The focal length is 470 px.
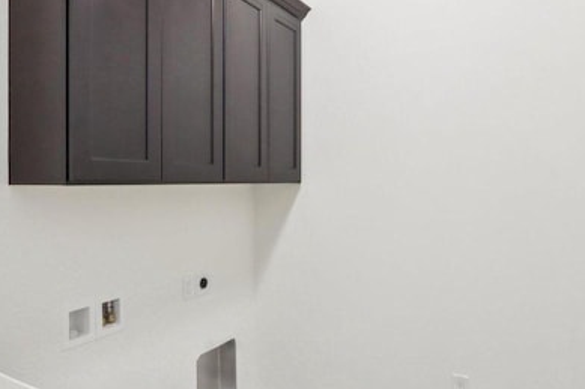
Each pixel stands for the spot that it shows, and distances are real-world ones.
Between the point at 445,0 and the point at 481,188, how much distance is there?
0.95m

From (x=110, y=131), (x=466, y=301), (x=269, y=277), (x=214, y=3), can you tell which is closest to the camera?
(x=110, y=131)

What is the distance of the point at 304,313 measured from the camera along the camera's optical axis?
9.31ft

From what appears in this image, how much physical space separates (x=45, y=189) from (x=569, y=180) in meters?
2.18

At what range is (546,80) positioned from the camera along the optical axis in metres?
2.23

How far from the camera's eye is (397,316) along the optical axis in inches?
102

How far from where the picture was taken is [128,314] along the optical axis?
2.00 metres

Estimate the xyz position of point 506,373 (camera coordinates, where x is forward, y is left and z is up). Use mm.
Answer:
(2361, -988, -833)

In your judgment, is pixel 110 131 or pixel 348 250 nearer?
pixel 110 131

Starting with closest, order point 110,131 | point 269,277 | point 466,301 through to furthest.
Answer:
point 110,131
point 466,301
point 269,277

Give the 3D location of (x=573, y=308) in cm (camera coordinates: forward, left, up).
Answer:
(223, -123, -50)

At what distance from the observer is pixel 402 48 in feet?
8.24

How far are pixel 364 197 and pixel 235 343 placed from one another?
1.14 meters

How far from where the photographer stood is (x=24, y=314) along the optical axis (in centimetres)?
156

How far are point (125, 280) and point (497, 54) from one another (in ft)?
6.57

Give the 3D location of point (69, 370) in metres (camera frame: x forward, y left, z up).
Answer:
(1.72, 0.83, -0.65)

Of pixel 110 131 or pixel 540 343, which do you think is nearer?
pixel 110 131

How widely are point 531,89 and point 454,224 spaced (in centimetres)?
72

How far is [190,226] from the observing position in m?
2.39

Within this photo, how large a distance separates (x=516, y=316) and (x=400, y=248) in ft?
1.95

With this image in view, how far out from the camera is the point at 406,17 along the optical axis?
8.18ft

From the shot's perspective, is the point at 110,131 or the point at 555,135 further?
the point at 555,135

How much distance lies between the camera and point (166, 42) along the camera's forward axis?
1.72 metres
